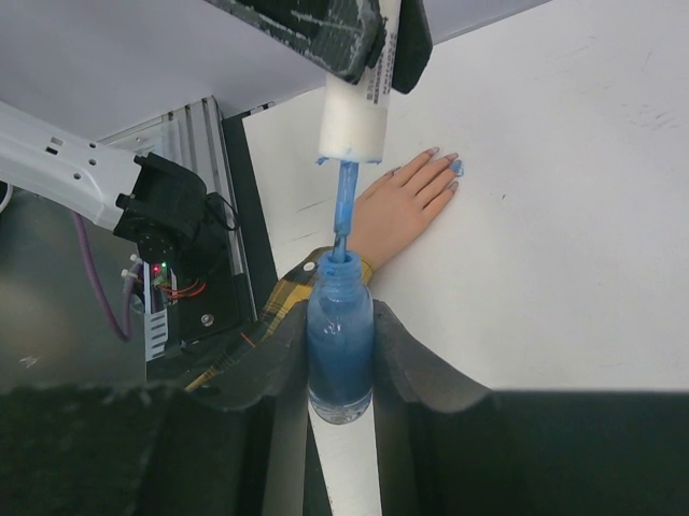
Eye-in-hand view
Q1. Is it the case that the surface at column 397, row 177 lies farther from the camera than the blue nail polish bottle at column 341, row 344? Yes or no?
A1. Yes.

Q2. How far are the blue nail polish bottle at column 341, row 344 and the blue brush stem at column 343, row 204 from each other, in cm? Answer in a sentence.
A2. The 3D distance between the blue nail polish bottle at column 341, row 344 and the blue brush stem at column 343, row 204 comes to 3.8 centimetres.

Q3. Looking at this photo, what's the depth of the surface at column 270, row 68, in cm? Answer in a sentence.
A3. The camera is separated from the surface at column 270, row 68 by 66.2 centimetres.

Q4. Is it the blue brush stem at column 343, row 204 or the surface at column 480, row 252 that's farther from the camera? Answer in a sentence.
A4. Of the blue brush stem at column 343, row 204 and the surface at column 480, row 252, the one with the larger depth is the surface at column 480, row 252.

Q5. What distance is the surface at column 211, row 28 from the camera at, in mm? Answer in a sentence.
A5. From where the picture was taken, the surface at column 211, row 28 is about 586 millimetres away.

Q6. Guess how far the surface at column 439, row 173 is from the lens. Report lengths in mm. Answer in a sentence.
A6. From the lens, the surface at column 439, row 173 is about 486 millimetres away.

